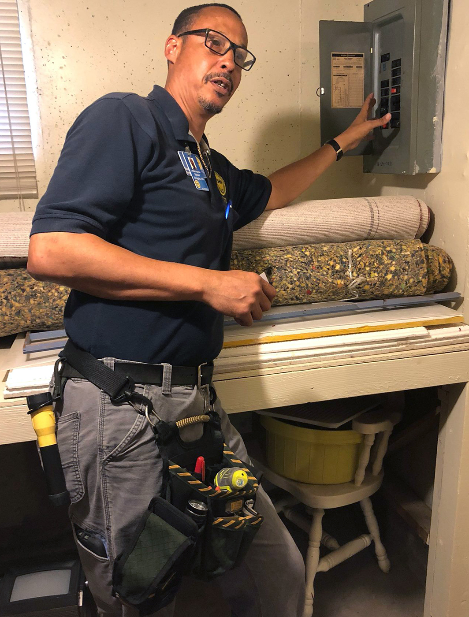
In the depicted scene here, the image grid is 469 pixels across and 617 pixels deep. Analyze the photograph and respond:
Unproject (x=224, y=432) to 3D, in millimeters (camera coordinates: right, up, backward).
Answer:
(-24, -281, -1132)

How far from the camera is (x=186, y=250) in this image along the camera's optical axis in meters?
0.93

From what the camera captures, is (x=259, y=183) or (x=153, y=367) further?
(x=259, y=183)

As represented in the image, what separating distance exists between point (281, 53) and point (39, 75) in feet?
2.64

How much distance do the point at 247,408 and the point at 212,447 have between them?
0.72ft

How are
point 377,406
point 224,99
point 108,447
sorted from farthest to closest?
point 377,406 → point 224,99 → point 108,447

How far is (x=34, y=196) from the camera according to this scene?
1643 mm

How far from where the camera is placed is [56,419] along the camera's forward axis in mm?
924

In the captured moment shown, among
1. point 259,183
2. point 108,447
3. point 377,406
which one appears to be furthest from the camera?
point 377,406

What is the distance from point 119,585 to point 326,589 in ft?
3.40

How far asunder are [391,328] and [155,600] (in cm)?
79

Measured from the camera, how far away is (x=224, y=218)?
1.04m

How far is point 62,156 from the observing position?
0.82m

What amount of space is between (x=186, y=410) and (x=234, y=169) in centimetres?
66

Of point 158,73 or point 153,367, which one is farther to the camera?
point 158,73

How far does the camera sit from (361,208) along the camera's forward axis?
4.53 feet

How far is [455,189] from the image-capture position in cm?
134

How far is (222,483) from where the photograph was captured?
93 centimetres

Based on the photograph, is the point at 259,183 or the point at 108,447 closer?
the point at 108,447

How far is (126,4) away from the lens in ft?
5.17

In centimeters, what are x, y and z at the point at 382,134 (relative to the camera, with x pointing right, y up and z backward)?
(46, 54, -155)

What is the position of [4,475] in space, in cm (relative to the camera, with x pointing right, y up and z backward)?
(-83, -60, -179)

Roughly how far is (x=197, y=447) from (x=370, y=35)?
53.0 inches
